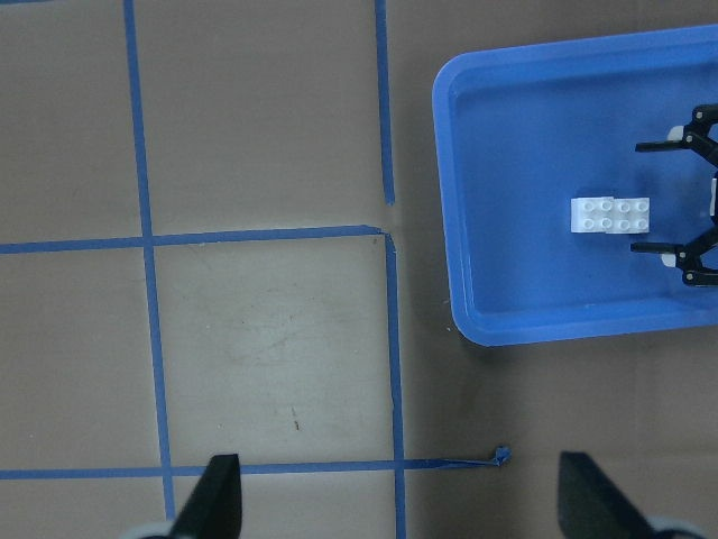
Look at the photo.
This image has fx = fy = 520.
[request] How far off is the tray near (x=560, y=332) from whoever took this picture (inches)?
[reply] Around 19.1 inches
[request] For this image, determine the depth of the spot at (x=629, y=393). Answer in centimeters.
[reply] Around 51.7 centimeters
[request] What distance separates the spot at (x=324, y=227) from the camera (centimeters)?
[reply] Around 51.5 centimeters
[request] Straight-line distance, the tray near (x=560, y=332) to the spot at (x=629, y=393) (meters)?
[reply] Around 0.109 meters
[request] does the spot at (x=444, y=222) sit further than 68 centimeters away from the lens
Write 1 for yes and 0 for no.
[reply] 0
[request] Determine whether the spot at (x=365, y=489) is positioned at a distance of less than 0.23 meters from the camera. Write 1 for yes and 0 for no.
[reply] 0
